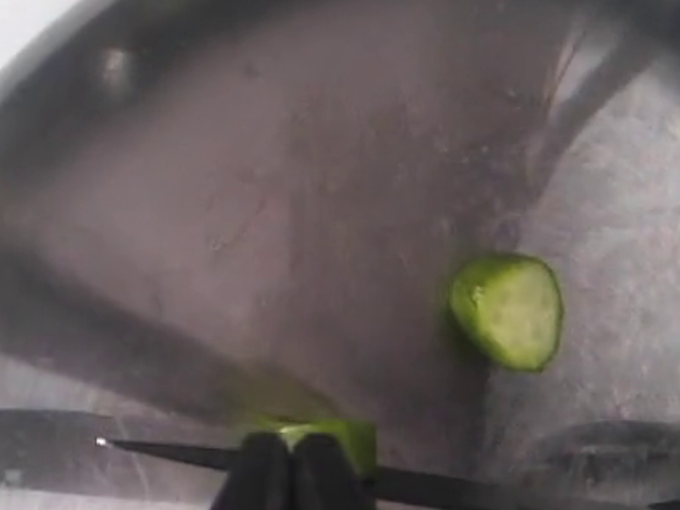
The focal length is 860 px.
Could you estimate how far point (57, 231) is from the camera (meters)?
0.148 meters

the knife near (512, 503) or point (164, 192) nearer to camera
Point (164, 192)

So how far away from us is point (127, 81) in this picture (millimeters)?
149 millimeters

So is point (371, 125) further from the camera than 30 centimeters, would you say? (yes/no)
No

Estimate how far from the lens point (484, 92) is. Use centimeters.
18.3 centimeters

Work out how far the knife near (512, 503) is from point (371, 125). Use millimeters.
85 millimeters

